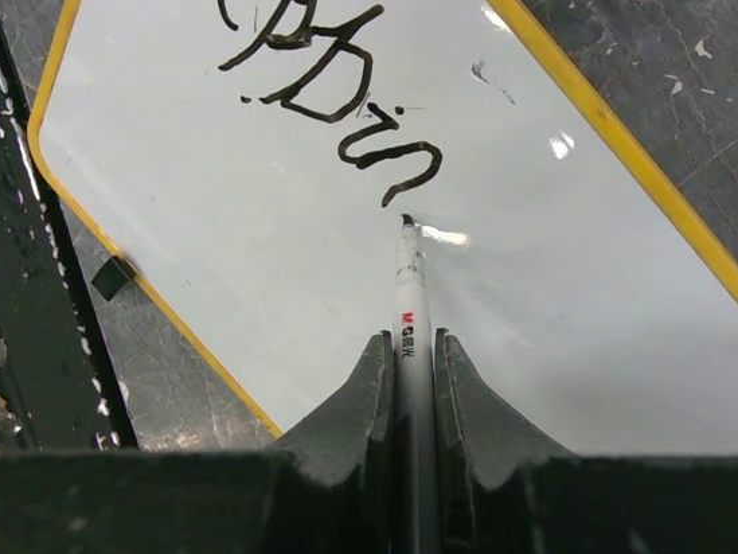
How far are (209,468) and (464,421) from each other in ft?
0.19

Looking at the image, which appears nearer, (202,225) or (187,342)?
(202,225)

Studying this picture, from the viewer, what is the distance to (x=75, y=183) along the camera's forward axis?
0.907 ft

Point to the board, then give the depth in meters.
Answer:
(610, 307), 0.167 meters

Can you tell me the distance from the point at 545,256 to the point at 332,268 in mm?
81

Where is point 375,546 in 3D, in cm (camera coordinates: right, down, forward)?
(0.1, 3.9, 8.5)

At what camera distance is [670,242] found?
0.490ft

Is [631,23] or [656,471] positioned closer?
[656,471]

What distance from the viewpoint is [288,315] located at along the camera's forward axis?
0.24 meters

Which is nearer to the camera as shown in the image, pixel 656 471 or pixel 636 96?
pixel 656 471

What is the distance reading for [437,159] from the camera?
17.6cm

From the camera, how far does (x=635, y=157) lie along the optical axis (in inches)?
5.73

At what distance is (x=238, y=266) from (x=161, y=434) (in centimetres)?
12.3

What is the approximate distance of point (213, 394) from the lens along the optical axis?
311 millimetres

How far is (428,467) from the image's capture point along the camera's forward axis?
10.8cm

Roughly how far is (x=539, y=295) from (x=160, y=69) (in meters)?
0.16

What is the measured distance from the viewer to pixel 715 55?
0.30 metres

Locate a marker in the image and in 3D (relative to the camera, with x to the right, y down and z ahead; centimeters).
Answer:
[412,309], at (1.2, 0.9, 15.4)

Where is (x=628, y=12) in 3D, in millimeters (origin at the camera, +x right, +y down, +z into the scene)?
(140, -142, 300)
